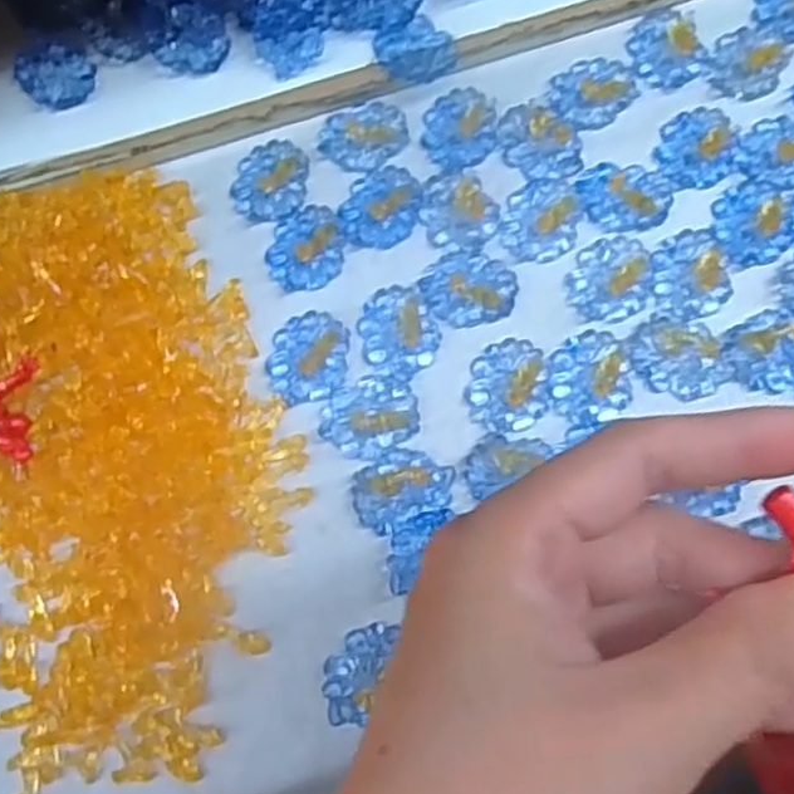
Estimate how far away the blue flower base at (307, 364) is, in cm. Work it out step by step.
Endpoints: (307, 311), (307, 402)
Physical size ≈ 3.5 cm
Size in the image = 402 - 311 = 91 px
Focal length ≈ 850 px
Distance = focal length · physical size / size in the image = 850 · 3.5 / 91 = 32.7 cm
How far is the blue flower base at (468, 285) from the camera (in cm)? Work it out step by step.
Endpoints: (417, 287), (517, 287)
Physical size ≈ 4.0 cm
Size in the image = 517 - 417 = 100 px
Distance = focal length · physical size / size in the image = 850 · 4.0 / 100 = 34.0 cm
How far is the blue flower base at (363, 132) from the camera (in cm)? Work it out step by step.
Endpoints: (319, 137), (409, 137)
Physical size ≈ 3.8 cm
Size in the image = 409 - 319 = 90 px
Distance = focal length · physical size / size in the image = 850 · 3.8 / 90 = 35.9 cm
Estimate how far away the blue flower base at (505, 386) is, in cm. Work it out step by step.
Endpoints: (505, 339), (505, 434)
Physical size ≈ 3.6 cm
Size in the image = 434 - 339 = 95 px
Distance = focal length · physical size / size in the image = 850 · 3.6 / 95 = 32.2 cm
